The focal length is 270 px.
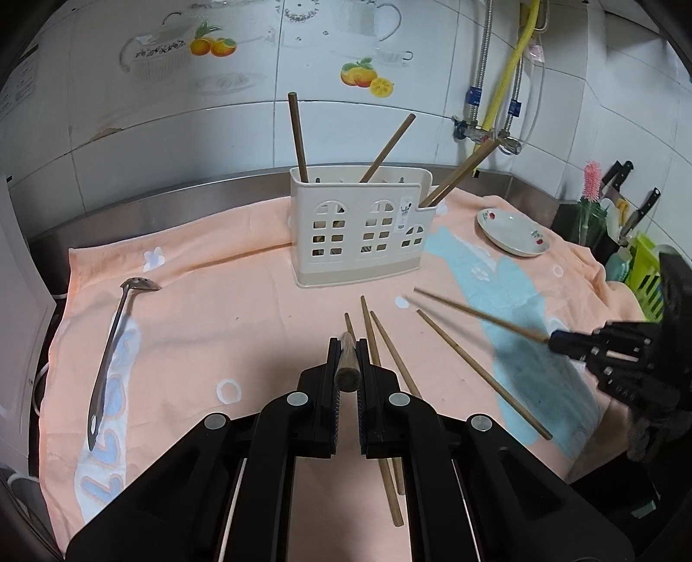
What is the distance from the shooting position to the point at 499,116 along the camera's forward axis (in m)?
0.453

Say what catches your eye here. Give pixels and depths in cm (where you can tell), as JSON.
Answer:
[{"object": "cream utensil holder", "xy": [359, 229], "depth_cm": 31.3}, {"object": "slotted metal spoon", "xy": [113, 346]}, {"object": "knife block", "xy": [604, 248]}, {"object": "green rack", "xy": [649, 277]}, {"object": "peach towel", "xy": [216, 329], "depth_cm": 27.2}, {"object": "white saucer", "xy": [513, 234], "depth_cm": 53.5}]

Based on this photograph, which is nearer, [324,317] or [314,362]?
[314,362]

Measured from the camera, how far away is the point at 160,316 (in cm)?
26.7

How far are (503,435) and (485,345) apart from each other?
0.282 meters

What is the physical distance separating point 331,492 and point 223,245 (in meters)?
0.339

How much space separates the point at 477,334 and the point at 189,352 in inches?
13.50

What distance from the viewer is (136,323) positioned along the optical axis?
0.250m

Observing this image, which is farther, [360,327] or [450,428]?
[360,327]

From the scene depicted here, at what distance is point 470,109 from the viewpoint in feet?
1.397

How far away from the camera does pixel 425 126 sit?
0.440m

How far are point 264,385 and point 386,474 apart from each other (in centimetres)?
14.0

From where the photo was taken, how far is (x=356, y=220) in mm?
303

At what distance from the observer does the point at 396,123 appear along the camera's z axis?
415 mm

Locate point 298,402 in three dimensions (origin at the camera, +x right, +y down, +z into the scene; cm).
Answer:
(-1.5, 3.7, 7.2)

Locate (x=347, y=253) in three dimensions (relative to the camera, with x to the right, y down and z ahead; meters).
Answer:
(-0.002, -0.031, 0.331)

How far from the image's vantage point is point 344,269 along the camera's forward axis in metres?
0.346

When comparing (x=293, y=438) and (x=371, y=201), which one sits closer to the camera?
(x=293, y=438)
